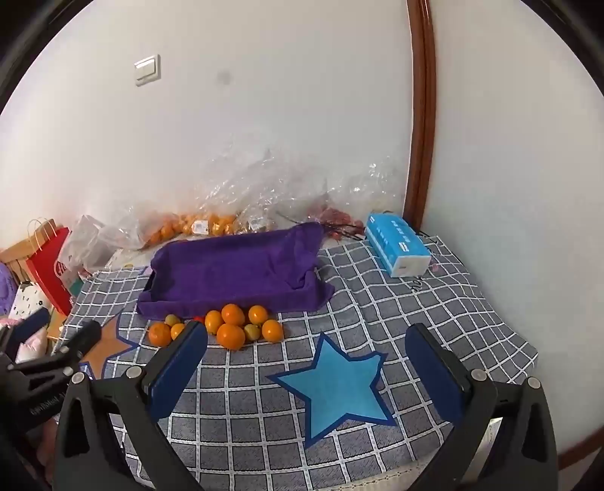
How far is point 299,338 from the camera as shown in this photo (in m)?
0.34

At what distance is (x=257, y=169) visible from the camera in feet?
1.94

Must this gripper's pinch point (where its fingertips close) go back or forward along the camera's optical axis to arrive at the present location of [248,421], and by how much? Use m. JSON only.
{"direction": "forward", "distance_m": 0.101}

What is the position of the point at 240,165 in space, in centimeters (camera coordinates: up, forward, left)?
(25.4, 58.7, 18.1)

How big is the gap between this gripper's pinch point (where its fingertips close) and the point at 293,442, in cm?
20.1

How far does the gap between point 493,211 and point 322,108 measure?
50.4cm

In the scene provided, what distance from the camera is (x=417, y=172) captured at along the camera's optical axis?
2.078ft

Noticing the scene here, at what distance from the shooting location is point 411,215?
2.349 ft

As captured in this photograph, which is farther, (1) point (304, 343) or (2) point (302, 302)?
(2) point (302, 302)

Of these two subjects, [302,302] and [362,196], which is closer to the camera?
[302,302]

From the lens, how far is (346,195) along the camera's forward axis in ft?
2.05

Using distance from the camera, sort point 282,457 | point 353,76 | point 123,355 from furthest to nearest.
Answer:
point 353,76, point 123,355, point 282,457

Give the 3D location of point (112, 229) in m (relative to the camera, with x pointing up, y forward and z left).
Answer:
(0.074, 0.443, 0.501)

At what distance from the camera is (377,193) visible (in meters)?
0.62

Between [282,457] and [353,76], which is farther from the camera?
[353,76]

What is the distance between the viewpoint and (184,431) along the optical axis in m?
0.20

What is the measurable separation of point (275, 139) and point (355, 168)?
251mm

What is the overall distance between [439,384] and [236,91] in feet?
2.23

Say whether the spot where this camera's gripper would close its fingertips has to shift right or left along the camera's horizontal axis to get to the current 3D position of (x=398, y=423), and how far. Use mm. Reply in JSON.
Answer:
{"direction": "right", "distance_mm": 113}

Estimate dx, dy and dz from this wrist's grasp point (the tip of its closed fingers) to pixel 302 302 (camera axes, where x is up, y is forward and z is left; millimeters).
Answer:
(-38, 251, 8)

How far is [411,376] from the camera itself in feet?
0.88

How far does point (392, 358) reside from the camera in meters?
0.29

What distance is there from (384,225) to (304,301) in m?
0.24

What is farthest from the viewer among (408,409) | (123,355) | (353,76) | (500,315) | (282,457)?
(353,76)

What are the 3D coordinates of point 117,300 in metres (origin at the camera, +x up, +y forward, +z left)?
(-0.097, 0.389, 0.424)

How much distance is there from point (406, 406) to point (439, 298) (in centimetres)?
22.0

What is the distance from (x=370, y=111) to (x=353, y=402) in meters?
0.68
